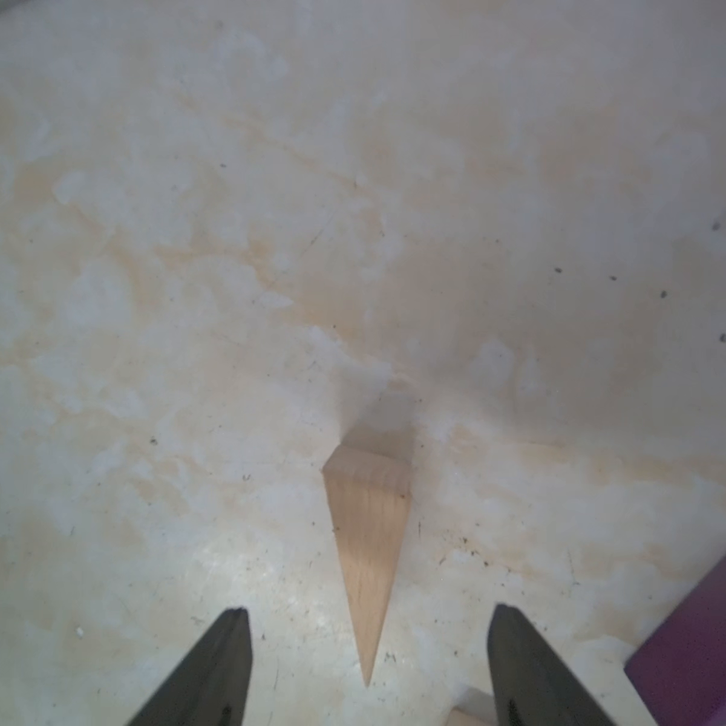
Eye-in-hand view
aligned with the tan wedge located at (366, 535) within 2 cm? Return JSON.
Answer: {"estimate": true}
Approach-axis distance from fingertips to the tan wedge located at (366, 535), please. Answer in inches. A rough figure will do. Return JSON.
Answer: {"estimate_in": 1}
